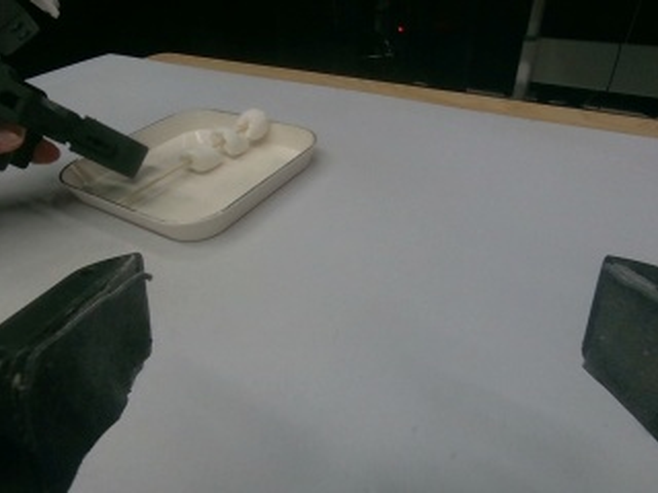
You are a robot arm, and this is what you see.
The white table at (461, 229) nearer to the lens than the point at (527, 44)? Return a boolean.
true
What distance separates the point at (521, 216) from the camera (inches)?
around 10.9 inches
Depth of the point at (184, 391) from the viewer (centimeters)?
around 18.8 centimeters
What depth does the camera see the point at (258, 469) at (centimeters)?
around 16.1 centimeters
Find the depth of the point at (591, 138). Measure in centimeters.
around 36.0 centimeters
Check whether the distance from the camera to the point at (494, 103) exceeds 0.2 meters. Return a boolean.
true
